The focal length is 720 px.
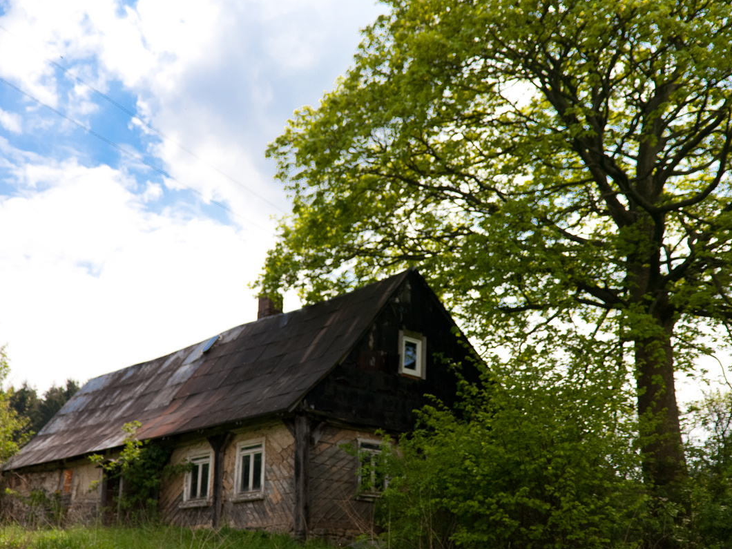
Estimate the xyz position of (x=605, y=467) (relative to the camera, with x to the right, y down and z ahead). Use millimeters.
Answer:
(3669, 2964, 11010)

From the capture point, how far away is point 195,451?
18.0 metres

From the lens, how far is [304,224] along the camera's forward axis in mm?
19165

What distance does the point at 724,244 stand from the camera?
14.7m

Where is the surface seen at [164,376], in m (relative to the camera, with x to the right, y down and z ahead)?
(-6.72, 3.38, 23.80)

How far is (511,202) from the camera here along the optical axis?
48.6ft

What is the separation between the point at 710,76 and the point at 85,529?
48.5ft

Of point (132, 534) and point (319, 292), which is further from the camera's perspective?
point (319, 292)

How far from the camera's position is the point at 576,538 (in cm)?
1028

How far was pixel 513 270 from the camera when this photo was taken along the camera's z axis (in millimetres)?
15384

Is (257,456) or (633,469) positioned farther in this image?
(257,456)

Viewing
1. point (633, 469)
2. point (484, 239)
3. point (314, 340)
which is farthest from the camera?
point (314, 340)

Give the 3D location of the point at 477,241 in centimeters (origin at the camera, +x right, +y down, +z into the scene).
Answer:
(243, -72, 1565)

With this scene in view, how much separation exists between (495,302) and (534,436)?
18.6ft

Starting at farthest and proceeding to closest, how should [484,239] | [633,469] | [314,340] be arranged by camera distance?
[314,340] > [484,239] > [633,469]

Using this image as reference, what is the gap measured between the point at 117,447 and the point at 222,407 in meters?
3.74

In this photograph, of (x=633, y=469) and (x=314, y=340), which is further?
(x=314, y=340)

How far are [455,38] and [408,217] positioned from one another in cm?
642

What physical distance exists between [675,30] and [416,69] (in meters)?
4.87

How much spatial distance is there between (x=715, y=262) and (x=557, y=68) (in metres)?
5.15

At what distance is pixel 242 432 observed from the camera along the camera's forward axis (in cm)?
1681

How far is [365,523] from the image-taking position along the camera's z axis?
51.4 ft

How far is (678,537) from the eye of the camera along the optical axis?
10608mm
